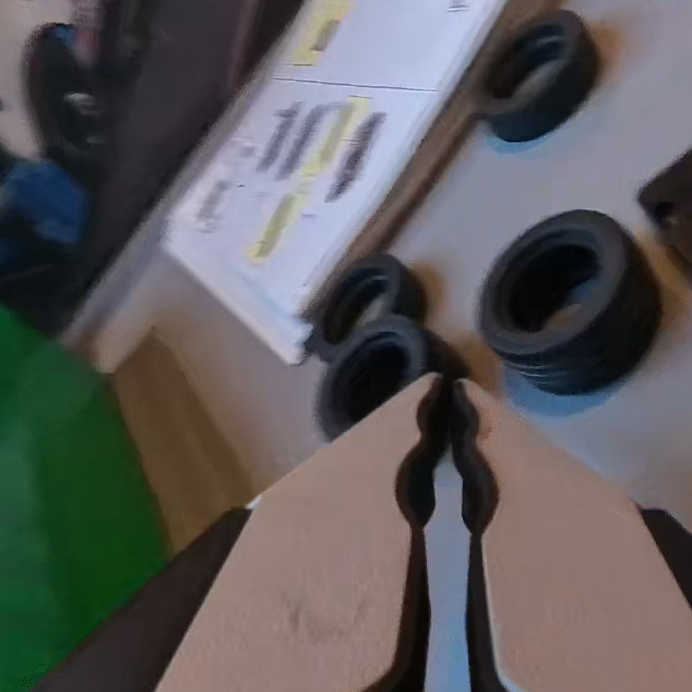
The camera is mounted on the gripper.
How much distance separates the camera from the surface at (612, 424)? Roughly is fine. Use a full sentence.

From the viewpoint of this photo, the surface at (612, 424) is 16 centimetres away.

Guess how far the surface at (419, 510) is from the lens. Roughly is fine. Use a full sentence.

The surface at (419, 510) has a depth from the camera of 10 centimetres.

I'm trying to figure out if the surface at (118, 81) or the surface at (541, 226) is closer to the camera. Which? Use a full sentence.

For the surface at (118, 81) versus the surface at (541, 226), closer to the camera is the surface at (541, 226).

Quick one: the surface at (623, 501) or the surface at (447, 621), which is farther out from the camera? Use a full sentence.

Given the surface at (447, 621) and the surface at (623, 501), the farther one from the lens is the surface at (447, 621).

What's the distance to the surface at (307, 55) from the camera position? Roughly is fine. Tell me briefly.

The depth of the surface at (307, 55) is 38 centimetres.

